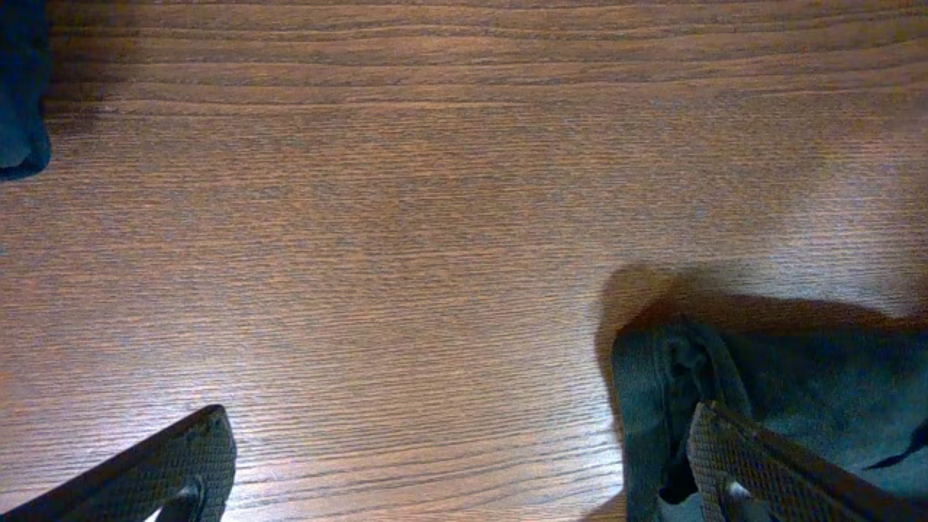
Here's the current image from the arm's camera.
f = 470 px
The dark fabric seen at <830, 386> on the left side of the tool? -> no
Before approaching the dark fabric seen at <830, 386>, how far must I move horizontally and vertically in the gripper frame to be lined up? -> right: 14.9 centimetres; down: 5.7 centimetres
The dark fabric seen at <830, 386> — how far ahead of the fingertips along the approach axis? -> 7.8 centimetres
